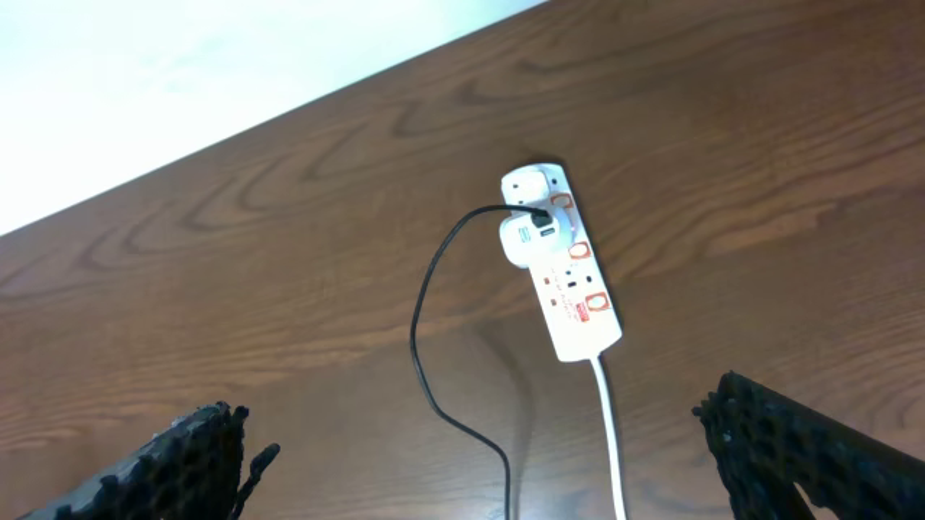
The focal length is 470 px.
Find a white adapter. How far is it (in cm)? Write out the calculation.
Pixel: (547, 247)
Opposite edges: (518, 168), (589, 359)
Size in the image = √((589 − 518)² + (359 − 168)²) = 204 px
Actual size ≈ 20.9 cm
Distance = focal length × actual size ÷ size in the image = 470 × 20.9 ÷ 204 = 48.2 cm
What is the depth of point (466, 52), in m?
0.586
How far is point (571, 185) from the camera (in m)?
0.512
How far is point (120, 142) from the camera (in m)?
0.626
